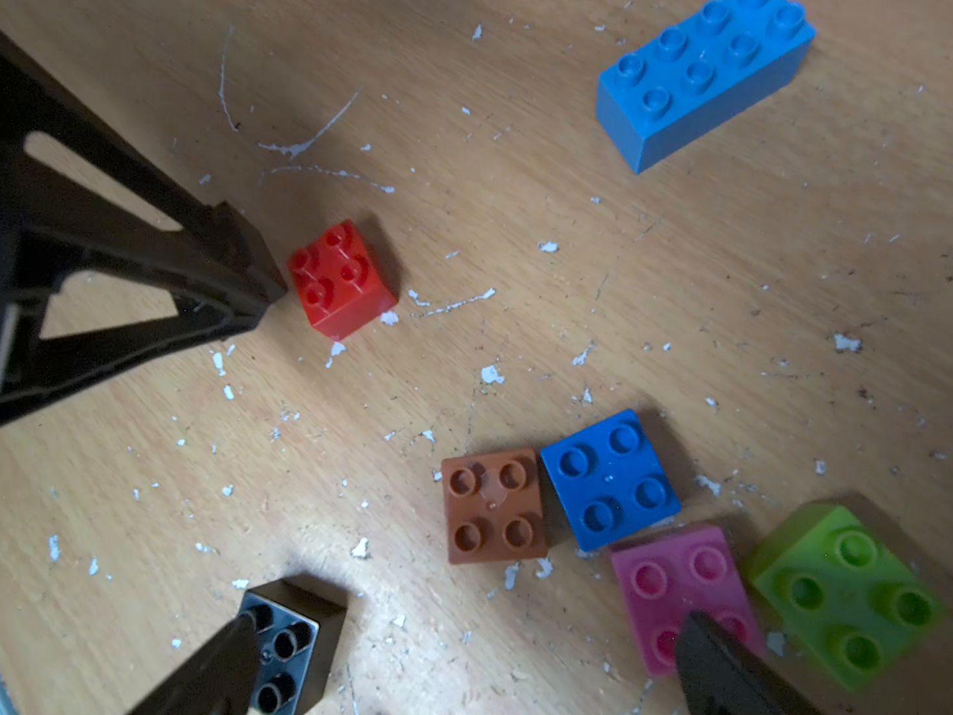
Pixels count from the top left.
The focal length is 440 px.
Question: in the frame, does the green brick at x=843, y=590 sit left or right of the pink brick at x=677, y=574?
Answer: Right.

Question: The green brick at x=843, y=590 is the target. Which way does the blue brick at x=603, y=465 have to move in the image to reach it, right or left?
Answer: Right.

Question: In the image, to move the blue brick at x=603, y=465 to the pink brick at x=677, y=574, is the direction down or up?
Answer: Down.

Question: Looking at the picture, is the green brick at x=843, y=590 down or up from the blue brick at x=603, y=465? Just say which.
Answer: Down.

